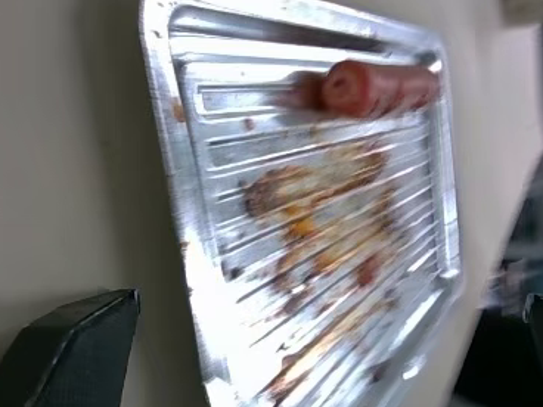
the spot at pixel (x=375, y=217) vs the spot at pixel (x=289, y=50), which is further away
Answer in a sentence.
Of the spot at pixel (x=375, y=217) and the spot at pixel (x=289, y=50), the one farther from the camera is the spot at pixel (x=375, y=217).
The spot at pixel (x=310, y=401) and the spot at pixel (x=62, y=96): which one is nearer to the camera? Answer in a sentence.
In this photo, of the spot at pixel (x=310, y=401) and the spot at pixel (x=62, y=96), the one closer to the camera is the spot at pixel (x=62, y=96).
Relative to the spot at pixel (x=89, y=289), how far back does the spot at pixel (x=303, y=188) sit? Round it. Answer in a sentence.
The depth gap between the spot at pixel (x=89, y=289) and the farther spot at pixel (x=303, y=188) is 8 cm.
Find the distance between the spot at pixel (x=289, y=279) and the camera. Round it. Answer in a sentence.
The spot at pixel (x=289, y=279) is at a depth of 17 cm.
